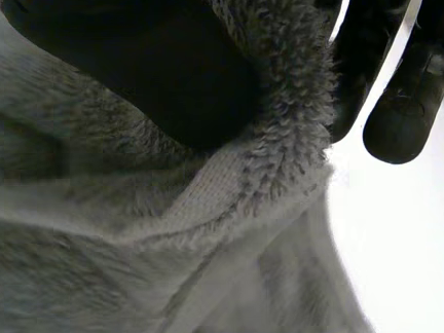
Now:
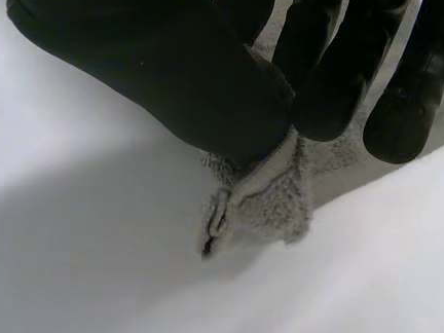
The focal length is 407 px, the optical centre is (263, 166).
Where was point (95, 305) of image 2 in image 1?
out of view
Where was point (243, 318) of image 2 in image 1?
out of view
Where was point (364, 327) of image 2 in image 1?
out of view
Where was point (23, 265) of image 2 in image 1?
out of view
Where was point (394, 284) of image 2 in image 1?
out of view
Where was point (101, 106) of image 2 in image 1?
out of view
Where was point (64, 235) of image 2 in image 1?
out of view
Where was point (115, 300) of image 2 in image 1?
out of view
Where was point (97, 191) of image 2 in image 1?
out of view
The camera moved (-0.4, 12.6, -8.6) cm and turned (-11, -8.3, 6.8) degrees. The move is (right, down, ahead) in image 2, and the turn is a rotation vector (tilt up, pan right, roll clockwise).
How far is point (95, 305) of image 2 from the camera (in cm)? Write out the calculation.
Match in image 1: out of view, so can't triangulate
Depth ~ 18.6 cm
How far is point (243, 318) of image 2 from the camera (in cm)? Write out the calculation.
Match in image 1: out of view, so can't triangulate
Depth ~ 21.8 cm
